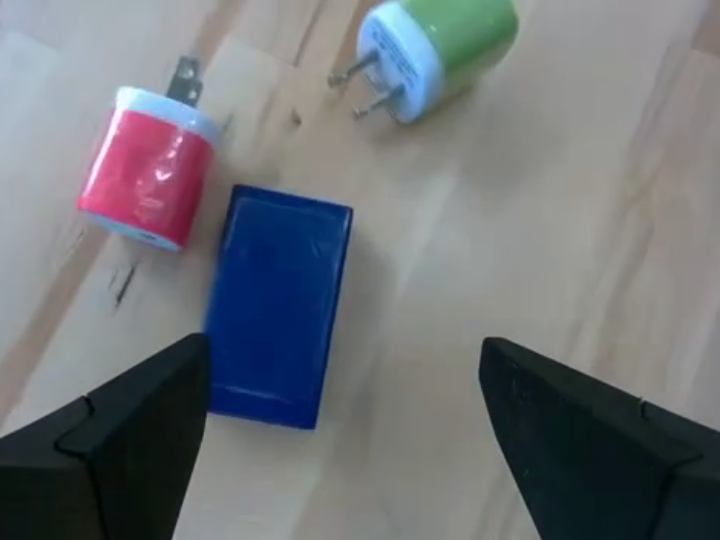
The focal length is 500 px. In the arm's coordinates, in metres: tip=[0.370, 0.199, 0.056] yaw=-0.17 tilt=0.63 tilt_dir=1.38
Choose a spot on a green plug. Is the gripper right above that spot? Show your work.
Green plug: pixel (440, 48)
Spot straight below the gripper: (335, 380)
Error right in the image ≈ 0.027 m
Error up in the image ≈ 0.083 m
Image right, in the arm's axes = (cos(yaw), sin(yaw)) = (cos(-0.17), sin(-0.17)) = (0.986, -0.169)
Image up, in the arm's axes = (-sin(yaw), cos(yaw)) = (0.169, 0.986)
Move = error right · image right + error up · image up = 0.027 · (0.986, -0.169) + 0.083 · (0.169, 0.986) = (0.041, 0.077) m
Goal = tip + move = (0.370, 0.199) + (0.041, 0.077) = (0.411, 0.276) m
Length of the move = √(0.041² + 0.077²) = 0.087 m
Lined up (within 0.02 m)? 0.087 ≥ 0.02, so no
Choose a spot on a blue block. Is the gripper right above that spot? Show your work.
Blue block: pixel (276, 304)
Spot straight below the gripper: (335, 380)
Error right in the image ≈ -0.016 m
Error up in the image ≈ 0.018 m
Image right, in the arm's axes = (cos(yaw), sin(yaw)) = (cos(-0.17), sin(-0.17)) = (0.986, -0.169)
Image up, in the arm's axes = (-sin(yaw), cos(yaw)) = (0.169, 0.986)
Move = error right · image right + error up · image up = -0.016 · (0.986, -0.169) + 0.018 · (0.169, 0.986) = (-0.013, 0.020) m
Goal = tip + move = (0.370, 0.199) + (-0.013, 0.020) = (0.357, 0.219) m
Length of the move = √((-0.013)² + 0.020²) = 0.024 m
Lined up (within 0.02 m)? 0.024 ≥ 0.02, so no
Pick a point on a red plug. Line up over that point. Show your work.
Red plug: pixel (149, 171)
Spot straight below the gripper: (335, 380)
Error right in the image ≈ -0.047 m
Error up in the image ≈ 0.048 m
Image right, in the arm's axes = (cos(yaw), sin(yaw)) = (cos(-0.17), sin(-0.17)) = (0.986, -0.169)
Image up, in the arm's axes = (-sin(yaw), cos(yaw)) = (0.169, 0.986)
Move = error right · image right + error up · image up = -0.047 · (0.986, -0.169) + 0.048 · (0.169, 0.986) = (-0.038, 0.055) m
Goal = tip + move = (0.370, 0.199) + (-0.038, 0.055) = (0.332, 0.254) m
Length of the move = √((-0.038)² + 0.055²) = 0.067 m
Already lined up (within 0.02 m)? 0.067 ≥ 0.02, so no
